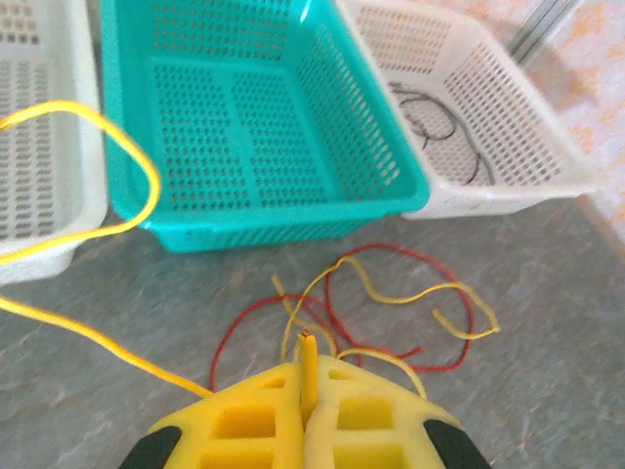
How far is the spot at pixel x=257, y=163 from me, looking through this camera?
About 43.5cm
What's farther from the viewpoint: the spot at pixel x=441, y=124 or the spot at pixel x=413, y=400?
The spot at pixel x=441, y=124
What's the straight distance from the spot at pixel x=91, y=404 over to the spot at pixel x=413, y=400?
About 28.3cm
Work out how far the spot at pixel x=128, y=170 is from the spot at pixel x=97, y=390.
About 16.2cm
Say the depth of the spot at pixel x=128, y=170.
About 27.0cm
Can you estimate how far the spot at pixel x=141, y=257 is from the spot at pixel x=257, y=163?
About 16.5cm
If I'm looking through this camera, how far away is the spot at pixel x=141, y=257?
About 34.1cm
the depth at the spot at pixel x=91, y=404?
About 27.3cm
